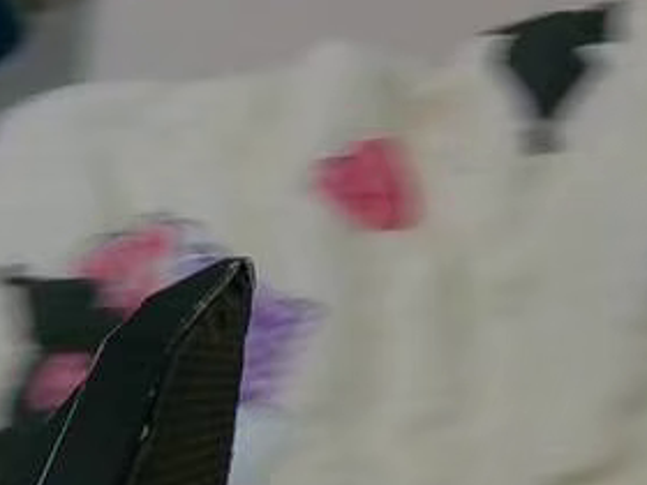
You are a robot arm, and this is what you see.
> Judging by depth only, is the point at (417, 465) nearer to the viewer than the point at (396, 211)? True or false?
true
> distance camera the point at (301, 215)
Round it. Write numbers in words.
fifty-seven centimetres
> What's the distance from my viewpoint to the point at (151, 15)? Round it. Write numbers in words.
eighty-six centimetres
